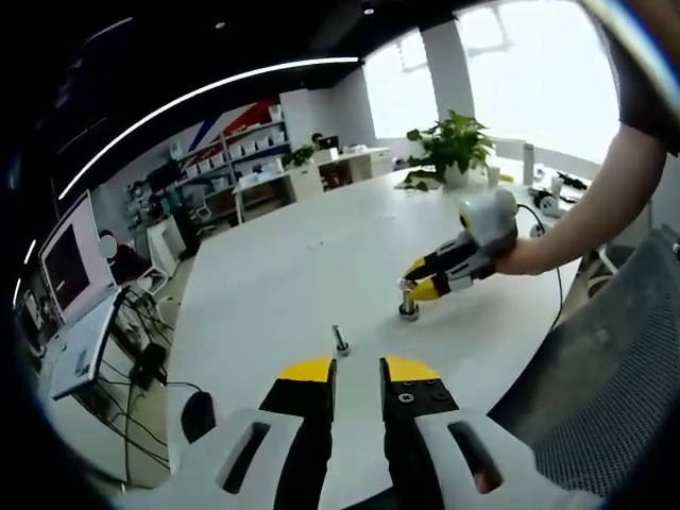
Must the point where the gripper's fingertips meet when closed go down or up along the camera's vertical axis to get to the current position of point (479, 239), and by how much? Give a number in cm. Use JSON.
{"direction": "up", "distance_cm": 7.6}

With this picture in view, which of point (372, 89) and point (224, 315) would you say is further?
point (372, 89)

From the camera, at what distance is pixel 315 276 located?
1.702 feet

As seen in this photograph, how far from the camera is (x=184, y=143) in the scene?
3417 mm

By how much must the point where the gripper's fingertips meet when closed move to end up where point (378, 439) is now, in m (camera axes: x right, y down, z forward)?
(0.032, 0.161, 0.077)

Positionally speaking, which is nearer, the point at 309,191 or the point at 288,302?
the point at 288,302

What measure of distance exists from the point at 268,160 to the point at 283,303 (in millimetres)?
4753

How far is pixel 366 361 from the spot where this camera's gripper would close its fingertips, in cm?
20.6

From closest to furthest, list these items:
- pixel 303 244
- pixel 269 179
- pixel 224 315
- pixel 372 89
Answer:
pixel 224 315
pixel 303 244
pixel 269 179
pixel 372 89

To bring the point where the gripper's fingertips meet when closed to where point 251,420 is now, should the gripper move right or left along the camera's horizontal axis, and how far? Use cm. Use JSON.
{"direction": "left", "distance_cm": 3.0}

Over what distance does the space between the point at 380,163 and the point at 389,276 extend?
3.145 m

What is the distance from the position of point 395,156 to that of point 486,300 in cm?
386.3

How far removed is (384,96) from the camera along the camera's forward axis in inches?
123.07

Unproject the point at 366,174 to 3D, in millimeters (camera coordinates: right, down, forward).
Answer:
(187, -1314, 3329)

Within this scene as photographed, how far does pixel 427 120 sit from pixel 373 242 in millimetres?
3015

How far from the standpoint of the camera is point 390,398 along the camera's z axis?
0.231 feet

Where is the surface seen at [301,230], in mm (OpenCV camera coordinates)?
(-191, -106, 796)

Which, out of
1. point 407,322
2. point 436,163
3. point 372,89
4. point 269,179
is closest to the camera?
point 407,322

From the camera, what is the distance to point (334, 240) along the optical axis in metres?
0.663

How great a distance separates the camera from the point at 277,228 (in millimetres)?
864

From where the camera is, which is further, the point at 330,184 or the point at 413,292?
the point at 330,184

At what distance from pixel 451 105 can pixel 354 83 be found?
2.538 meters

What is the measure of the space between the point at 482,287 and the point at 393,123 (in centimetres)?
378.1

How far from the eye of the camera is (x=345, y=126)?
4544 mm

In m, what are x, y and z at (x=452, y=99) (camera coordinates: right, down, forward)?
(1.203, -1.963, 2.051)

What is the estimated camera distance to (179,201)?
8.813 ft

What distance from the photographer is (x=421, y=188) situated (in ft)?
2.810
